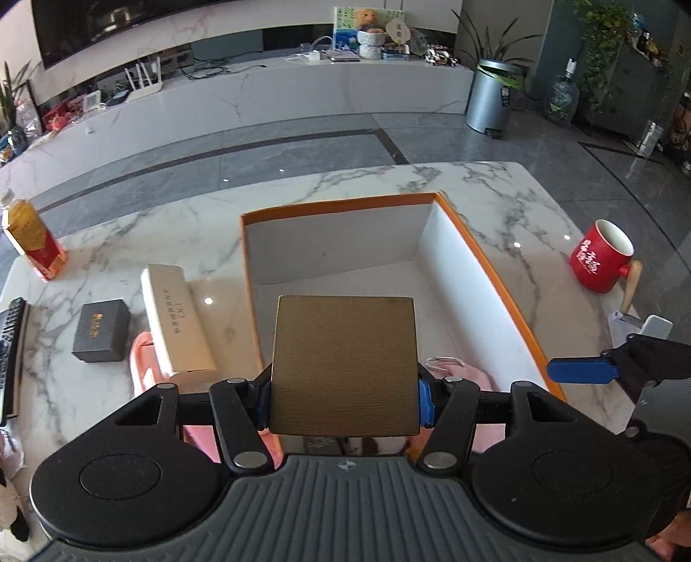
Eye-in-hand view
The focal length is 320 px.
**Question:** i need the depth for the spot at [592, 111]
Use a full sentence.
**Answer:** The photo places the spot at [592, 111] at a depth of 1.71 meters.

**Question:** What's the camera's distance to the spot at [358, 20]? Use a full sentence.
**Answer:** The spot at [358, 20] appears at a camera distance of 1.26 meters.

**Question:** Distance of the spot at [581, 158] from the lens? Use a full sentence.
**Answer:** The distance between the lens and the spot at [581, 158] is 1.58 meters.

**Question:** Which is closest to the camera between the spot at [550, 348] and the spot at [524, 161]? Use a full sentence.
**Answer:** Of the spot at [550, 348] and the spot at [524, 161], the one in front from the camera's view is the spot at [550, 348].

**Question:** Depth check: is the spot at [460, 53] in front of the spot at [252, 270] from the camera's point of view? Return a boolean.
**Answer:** False

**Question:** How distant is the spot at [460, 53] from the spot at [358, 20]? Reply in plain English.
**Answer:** Straight-line distance, the spot at [358, 20] to the spot at [460, 53]: 0.67 meters.

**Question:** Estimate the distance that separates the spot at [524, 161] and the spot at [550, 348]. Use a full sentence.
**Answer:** A straight line from the spot at [524, 161] to the spot at [550, 348] would be 1.46 meters long.

